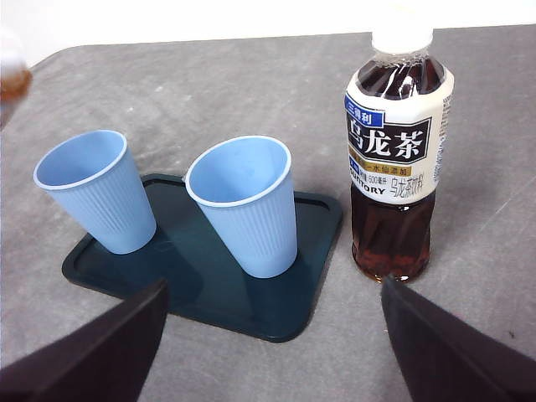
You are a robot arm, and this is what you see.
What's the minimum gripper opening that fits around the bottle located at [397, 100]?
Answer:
5.4cm
